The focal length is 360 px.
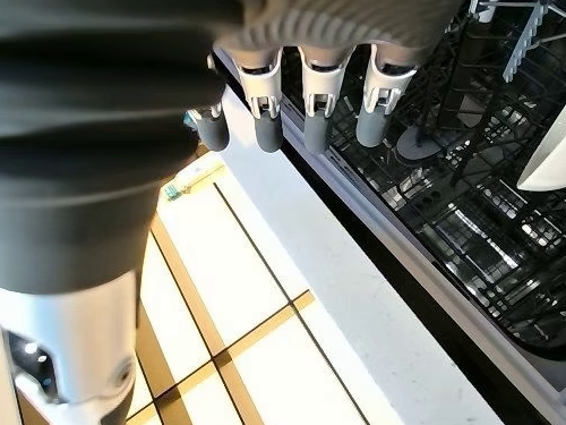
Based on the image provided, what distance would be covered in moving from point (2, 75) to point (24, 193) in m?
0.014

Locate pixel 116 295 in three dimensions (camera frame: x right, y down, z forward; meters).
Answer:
(-0.030, 0.015, 0.063)

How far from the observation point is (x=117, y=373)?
7.3 cm

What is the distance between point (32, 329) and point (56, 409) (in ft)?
0.074

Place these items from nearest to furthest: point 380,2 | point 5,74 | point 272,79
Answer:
1. point 5,74
2. point 380,2
3. point 272,79

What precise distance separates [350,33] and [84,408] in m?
0.101

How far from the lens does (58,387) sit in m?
0.067

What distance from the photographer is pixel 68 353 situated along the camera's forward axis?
0.210 feet

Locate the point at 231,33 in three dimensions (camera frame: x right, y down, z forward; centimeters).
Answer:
(-0.9, -3.0, 6.2)

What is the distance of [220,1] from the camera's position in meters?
0.055

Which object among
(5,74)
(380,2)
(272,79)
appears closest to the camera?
(5,74)

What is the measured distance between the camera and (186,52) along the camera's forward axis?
56mm

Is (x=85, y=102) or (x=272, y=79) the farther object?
(x=272, y=79)

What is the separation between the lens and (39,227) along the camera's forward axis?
0.050 meters

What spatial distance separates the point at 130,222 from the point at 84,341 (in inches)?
1.03

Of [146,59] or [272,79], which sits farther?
[272,79]

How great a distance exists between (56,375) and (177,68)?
0.199 feet

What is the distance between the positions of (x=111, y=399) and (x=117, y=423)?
1.4 centimetres

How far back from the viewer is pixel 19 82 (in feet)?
0.141

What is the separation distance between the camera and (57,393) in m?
0.068

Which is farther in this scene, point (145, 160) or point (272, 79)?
point (272, 79)

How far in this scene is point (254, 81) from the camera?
5.33 inches

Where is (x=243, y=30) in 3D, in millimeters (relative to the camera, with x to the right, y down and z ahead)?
(-7, -33, 67)
